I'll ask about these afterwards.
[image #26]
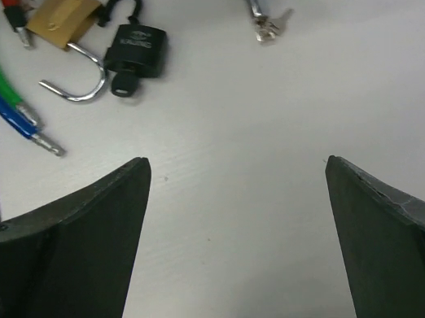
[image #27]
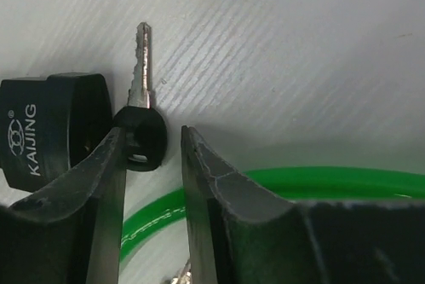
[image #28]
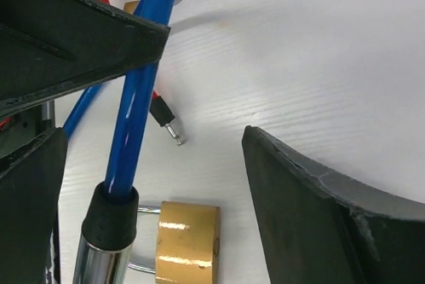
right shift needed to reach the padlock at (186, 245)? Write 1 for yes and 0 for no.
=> 1
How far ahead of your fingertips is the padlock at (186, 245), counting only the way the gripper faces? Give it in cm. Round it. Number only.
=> 1
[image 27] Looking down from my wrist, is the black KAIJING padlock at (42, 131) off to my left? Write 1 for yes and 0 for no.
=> 1
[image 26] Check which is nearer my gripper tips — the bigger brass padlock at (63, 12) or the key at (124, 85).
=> key
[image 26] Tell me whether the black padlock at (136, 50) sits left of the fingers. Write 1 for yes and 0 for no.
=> 1
